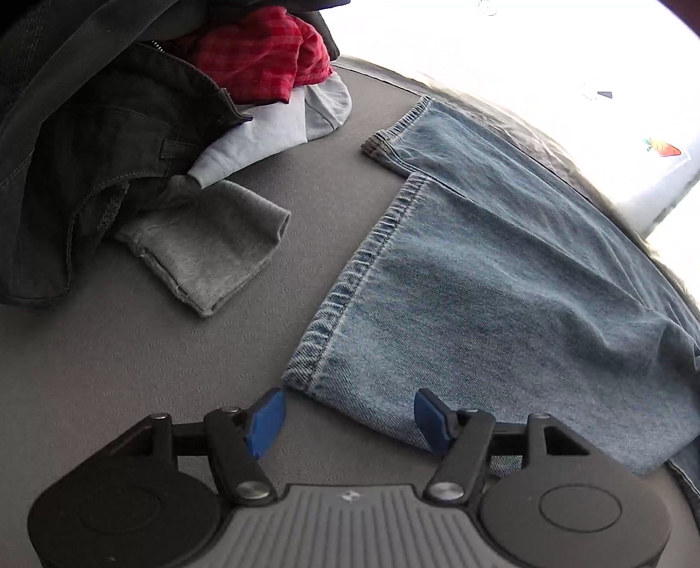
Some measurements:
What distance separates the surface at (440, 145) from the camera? 34.0 cm
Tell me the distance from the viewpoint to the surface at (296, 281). 20.5 cm
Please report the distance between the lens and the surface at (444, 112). 40.9 cm
